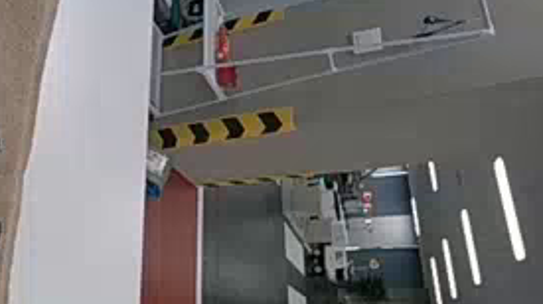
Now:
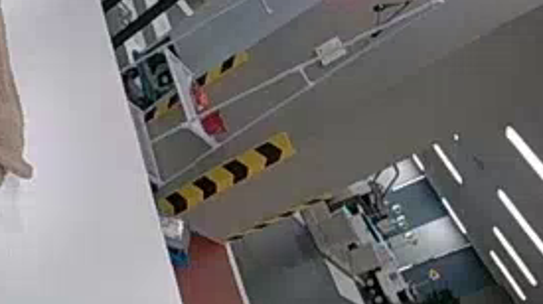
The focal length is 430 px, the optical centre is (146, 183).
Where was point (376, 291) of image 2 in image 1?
[318, 261]
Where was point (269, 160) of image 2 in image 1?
[267, 129]
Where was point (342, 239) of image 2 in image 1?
[307, 209]
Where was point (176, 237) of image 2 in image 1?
[156, 173]
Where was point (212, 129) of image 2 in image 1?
[224, 81]
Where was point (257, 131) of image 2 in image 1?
[266, 97]
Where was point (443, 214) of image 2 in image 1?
[407, 212]
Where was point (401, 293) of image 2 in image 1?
[340, 270]
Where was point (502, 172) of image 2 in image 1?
[474, 195]
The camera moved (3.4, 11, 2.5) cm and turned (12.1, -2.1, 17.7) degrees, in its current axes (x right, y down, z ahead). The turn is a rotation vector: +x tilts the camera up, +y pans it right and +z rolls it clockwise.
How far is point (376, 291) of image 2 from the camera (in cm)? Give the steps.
Match in image 1: (318, 261)
Lens distortion: small
Corrected for the turn = (318, 261) rotated by (-12.1, 2.1, -17.7) degrees = (377, 296)
Disparity in y = 296 - 291 = 5 px, too small to triangulate
Depth: about 882.0 cm
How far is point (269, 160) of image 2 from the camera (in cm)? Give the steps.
Match in image 1: (267, 129)
Lens distortion: small
Corrected for the turn = (267, 129) rotated by (-12.1, 2.1, -17.7) degrees = (274, 182)
Disparity in y = 182 - 160 = 22 px
Pixels from centre = 182 - 183 = -1 px
Depth = (focal length * move down - pixels from centre * move ahead) / disparity = (430 * 11 - (-1) * 2.5) / 22 = (4730 - (-2.5)) / 22 = 4732.5 / 22 = 215.1 cm
